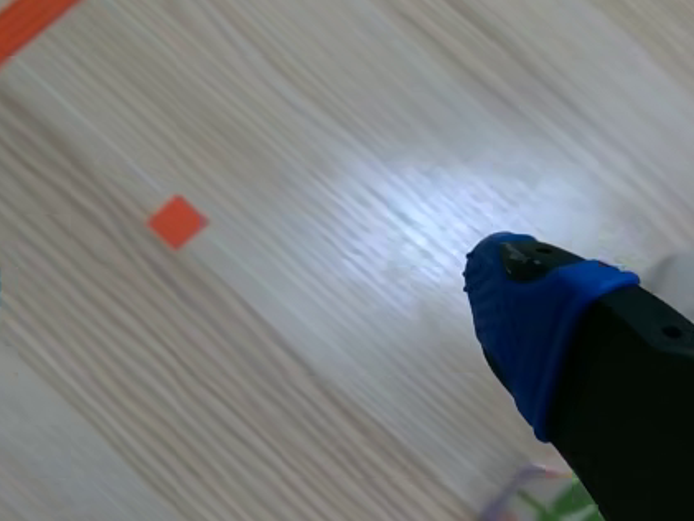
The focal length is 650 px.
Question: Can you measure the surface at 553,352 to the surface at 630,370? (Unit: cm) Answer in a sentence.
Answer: The surface at 630,370 lies at a distance from the surface at 553,352 of about 1.5 centimeters.

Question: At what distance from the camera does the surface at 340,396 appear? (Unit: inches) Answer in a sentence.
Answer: The surface at 340,396 has a depth from the camera of 11.2 inches.

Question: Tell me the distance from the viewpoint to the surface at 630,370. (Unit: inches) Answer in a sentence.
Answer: In camera coordinates, the surface at 630,370 has a depth of 3.4 inches.

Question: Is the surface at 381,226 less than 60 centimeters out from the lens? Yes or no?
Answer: Yes

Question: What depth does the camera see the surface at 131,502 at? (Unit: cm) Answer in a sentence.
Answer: The camera sees the surface at 131,502 at a depth of 25.6 centimeters.

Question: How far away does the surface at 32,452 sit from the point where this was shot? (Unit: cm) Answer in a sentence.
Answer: The surface at 32,452 lies at roughly 24.9 centimeters from the camera.

